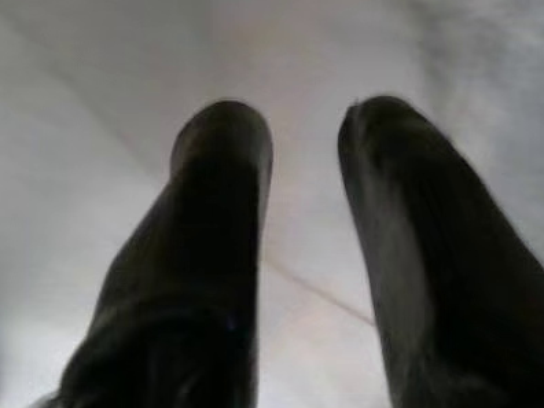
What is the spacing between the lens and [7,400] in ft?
2.01

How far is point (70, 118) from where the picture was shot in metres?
0.62

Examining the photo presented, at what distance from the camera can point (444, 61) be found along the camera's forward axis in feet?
2.16

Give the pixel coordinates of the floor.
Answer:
[307,3]

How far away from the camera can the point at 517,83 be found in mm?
681

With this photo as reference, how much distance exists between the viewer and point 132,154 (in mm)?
620
